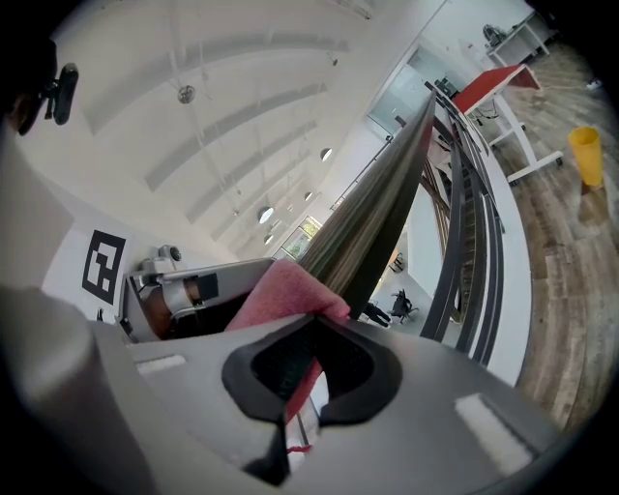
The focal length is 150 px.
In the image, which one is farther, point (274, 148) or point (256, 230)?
point (256, 230)

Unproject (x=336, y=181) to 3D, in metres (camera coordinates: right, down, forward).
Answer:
(0.907, -2.775, 6.001)

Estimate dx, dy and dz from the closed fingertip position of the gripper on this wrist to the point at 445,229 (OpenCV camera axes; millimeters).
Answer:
(2444, -347, 2092)

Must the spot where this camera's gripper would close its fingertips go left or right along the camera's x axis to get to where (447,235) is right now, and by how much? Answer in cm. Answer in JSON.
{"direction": "right", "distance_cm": 245.9}

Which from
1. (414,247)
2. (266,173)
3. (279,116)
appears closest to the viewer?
(414,247)

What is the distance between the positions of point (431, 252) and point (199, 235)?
196.88 inches

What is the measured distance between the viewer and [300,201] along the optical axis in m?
6.025

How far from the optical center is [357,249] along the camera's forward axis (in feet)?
0.410

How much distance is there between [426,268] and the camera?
6.286 feet

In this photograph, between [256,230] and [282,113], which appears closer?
[282,113]

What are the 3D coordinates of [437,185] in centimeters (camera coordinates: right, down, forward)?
(256.6, -126.3, 240.8)

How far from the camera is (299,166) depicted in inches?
199.19

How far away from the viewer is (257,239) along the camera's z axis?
18.552 ft

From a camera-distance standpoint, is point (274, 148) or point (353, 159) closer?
point (274, 148)

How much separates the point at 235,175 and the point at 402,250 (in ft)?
19.121

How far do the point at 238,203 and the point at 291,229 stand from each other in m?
2.740

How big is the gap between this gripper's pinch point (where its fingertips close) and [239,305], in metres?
0.056

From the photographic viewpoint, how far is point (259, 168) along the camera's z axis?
3510mm

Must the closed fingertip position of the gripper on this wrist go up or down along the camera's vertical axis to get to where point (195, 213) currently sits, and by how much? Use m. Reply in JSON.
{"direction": "up", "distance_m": 0.770}

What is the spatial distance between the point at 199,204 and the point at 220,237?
5.076 ft

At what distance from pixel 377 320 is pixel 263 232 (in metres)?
5.020

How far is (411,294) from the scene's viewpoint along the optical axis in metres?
3.376

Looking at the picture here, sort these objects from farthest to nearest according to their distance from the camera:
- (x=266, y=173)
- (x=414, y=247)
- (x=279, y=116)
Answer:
1. (x=266, y=173)
2. (x=279, y=116)
3. (x=414, y=247)

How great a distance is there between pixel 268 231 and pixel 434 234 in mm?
5269

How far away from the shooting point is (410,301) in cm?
324.0

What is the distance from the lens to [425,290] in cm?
184.2

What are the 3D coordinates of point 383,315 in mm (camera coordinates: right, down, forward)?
(1847, 1906, 3528)
